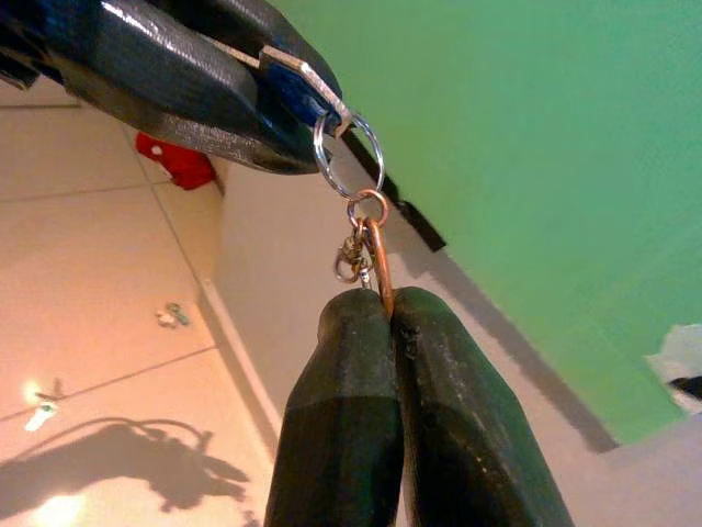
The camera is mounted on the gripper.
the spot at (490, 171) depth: 34 cm
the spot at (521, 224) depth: 33 cm
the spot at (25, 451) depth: 75 cm
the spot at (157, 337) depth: 92 cm
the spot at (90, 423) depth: 79 cm
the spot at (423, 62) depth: 37 cm
